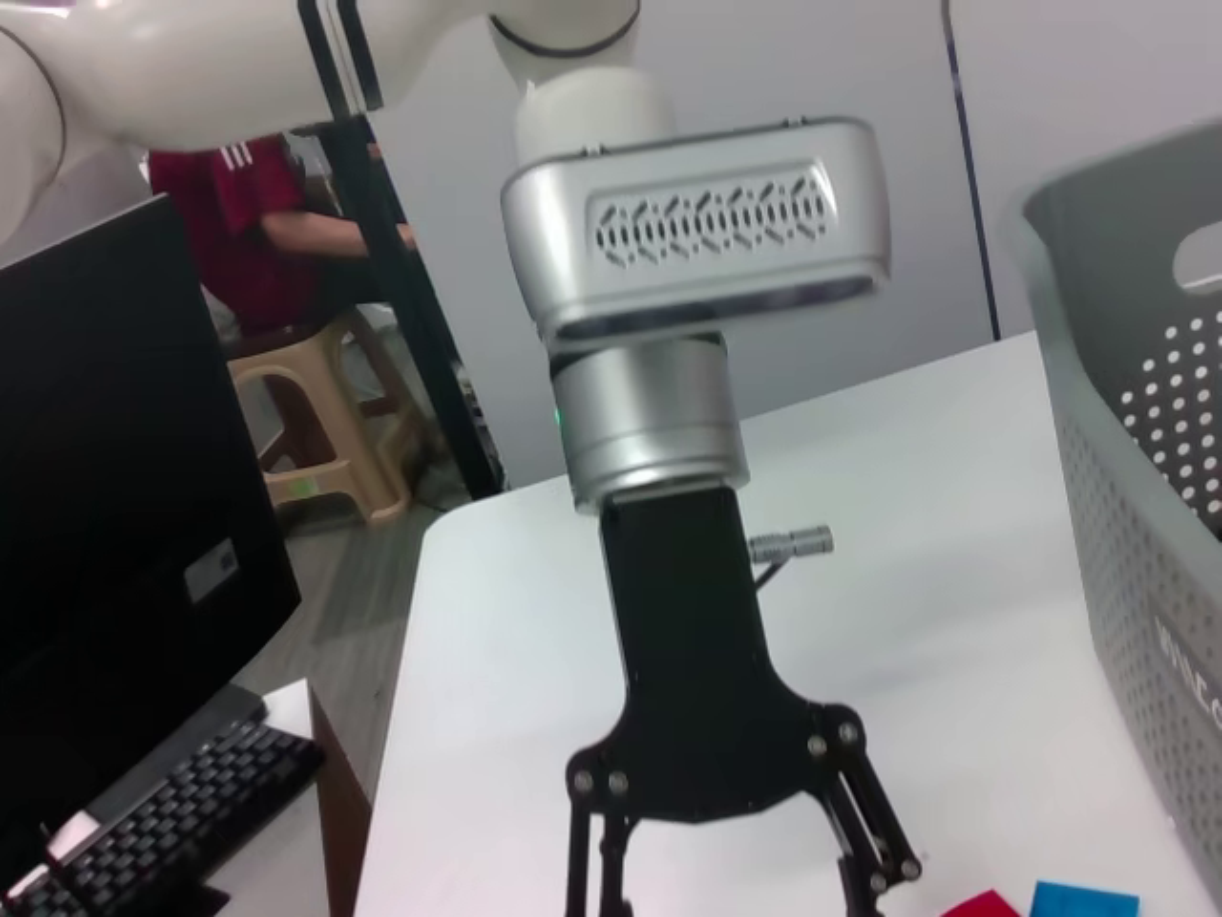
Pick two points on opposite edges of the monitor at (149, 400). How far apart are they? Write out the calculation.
Actual size: about 38.3 cm
Opposite edges: (149, 201), (149, 749)
Apparent size = 749 - 201 = 548 px
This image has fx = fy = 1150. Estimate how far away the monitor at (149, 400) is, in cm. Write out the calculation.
Distance from the camera = focal length * actual size / apparent size = 1150 * 38.3 / 548 = 80.4 cm
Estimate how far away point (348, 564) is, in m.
2.326
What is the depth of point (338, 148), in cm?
111.2
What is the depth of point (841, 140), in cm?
32.6
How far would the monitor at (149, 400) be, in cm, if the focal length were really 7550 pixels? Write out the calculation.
Distance from the camera = focal length * actual size / apparent size = 7550 * 38.3 / 548 = 527.7 cm
